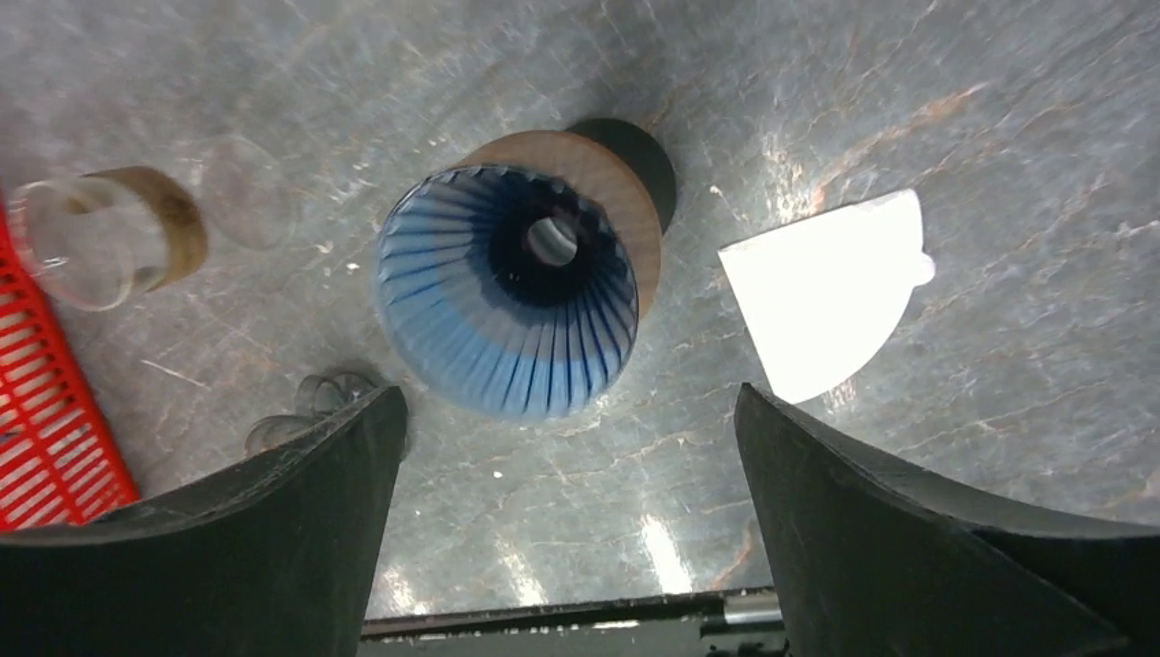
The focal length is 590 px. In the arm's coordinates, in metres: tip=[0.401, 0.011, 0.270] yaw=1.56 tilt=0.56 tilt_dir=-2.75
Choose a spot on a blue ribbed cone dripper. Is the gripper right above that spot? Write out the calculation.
Blue ribbed cone dripper: pixel (513, 288)
Spot straight below the gripper: (614, 315)
Offset right in the picture ≈ -0.050 m
Offset up in the picture ≈ -0.004 m
Picture right, in the arm's axes = (cos(yaw), sin(yaw)) = (cos(1.56), sin(1.56)) = (0.011, 1.000)
Picture up, in the arm's axes = (-sin(yaw), cos(yaw)) = (-1.000, 0.011)
Move = offset right · picture right + offset up · picture up = -0.050 · (0.011, 1.000) + (-0.004) · (-1.000, 0.011) = (0.003, -0.050) m
Target = tip + move = (0.401, 0.011) + (0.003, -0.050) = (0.404, -0.039) m
Distance to move = √(0.003² + (-0.050)²) = 0.050 m
Lined up (within 0.02 m)? 0.050 ≥ 0.02, so no
